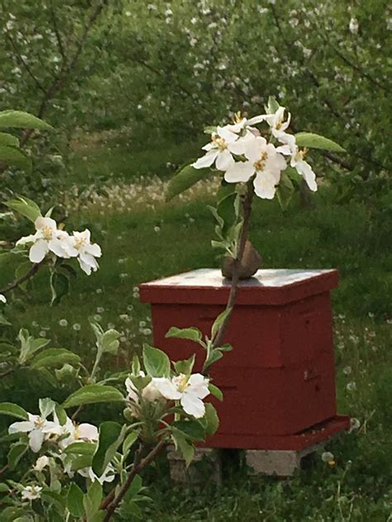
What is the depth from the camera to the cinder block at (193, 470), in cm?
606.6
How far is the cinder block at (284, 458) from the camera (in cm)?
596.1
